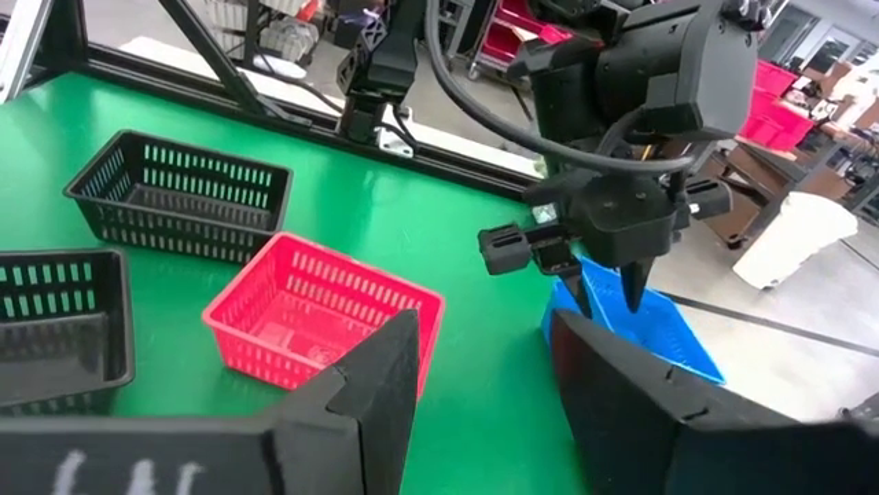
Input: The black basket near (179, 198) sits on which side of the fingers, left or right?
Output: I'm going with left.
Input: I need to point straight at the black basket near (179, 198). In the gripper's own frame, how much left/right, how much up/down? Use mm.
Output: The in-plane displacement from the gripper axis to the black basket near (179, 198) amounts to 264 mm to the left and 47 mm down.
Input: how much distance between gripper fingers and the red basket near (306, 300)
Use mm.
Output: Looks like 309 mm.
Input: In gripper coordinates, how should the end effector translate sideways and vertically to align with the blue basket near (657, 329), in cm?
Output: To center the blue basket near (657, 329) on the tool axis, the gripper moves 22.7 cm to the right and 19.6 cm down.
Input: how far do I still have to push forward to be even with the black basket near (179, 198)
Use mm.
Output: Something like 325 mm.
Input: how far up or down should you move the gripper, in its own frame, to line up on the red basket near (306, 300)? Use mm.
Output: The up/down move of the end effector in its own frame that lines it up with the red basket near (306, 300) is 121 mm down.
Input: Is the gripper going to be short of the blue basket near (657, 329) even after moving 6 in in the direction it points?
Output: Yes
